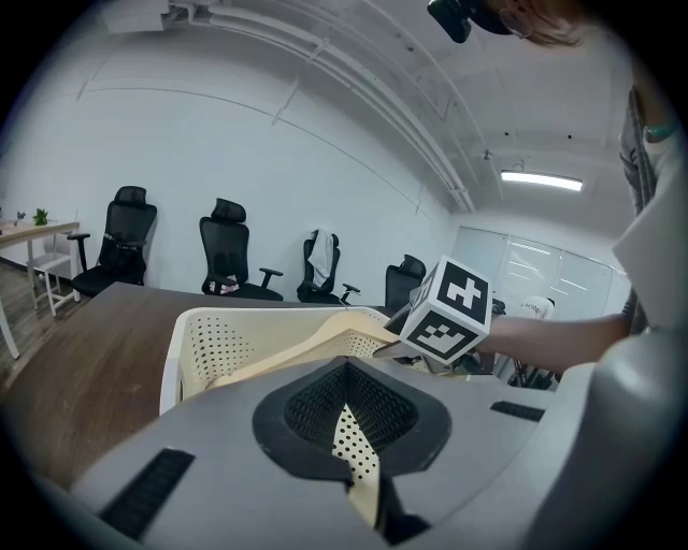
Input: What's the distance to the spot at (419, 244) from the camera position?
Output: About 9 ft
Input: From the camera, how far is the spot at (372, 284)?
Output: About 8 ft
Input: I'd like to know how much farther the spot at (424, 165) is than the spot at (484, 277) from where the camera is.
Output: About 8 ft
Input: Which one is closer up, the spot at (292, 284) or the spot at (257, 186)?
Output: The spot at (257, 186)
